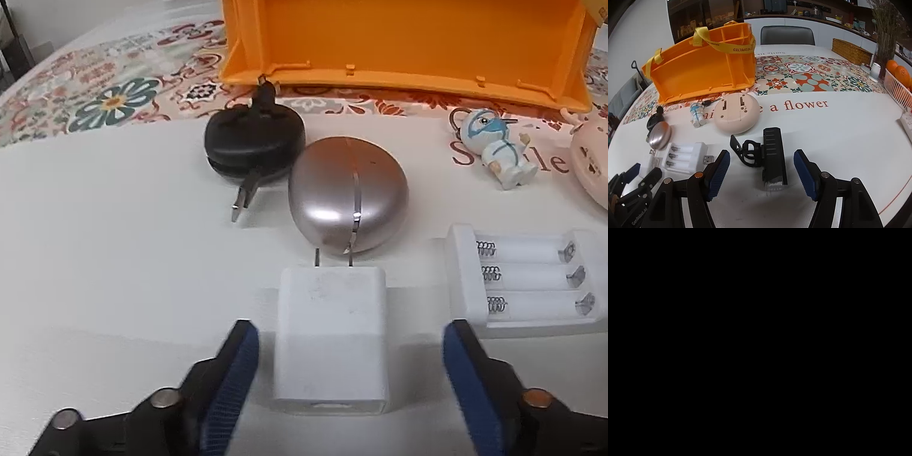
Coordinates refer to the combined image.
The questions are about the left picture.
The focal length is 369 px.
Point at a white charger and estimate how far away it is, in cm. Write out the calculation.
Position in the image: (331, 340)
Opposite edges: (274, 339), (386, 339)
Span in pixels = 386 - 274 = 112 px
Physical span ~ 3.5 cm
Depth = focal length * physical span / span in pixels = 369 * 3.5 / 112 = 11.5 cm
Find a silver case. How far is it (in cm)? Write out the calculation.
Position in the image: (347, 202)
Opposite edges: (289, 174), (403, 220)
Span in pixels = sqrt((403 - 289)**2 + (220 - 174)**2) = 123 px
Physical span ~ 5.1 cm
Depth = focal length * physical span / span in pixels = 369 * 5.1 / 123 = 15.3 cm
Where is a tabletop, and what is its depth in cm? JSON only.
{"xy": [53, 275], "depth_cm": 14.4}
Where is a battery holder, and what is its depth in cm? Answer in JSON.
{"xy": [535, 280], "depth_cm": 14.3}
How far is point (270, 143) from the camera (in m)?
0.17
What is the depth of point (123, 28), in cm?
48.3
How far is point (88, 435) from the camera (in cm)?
6.1
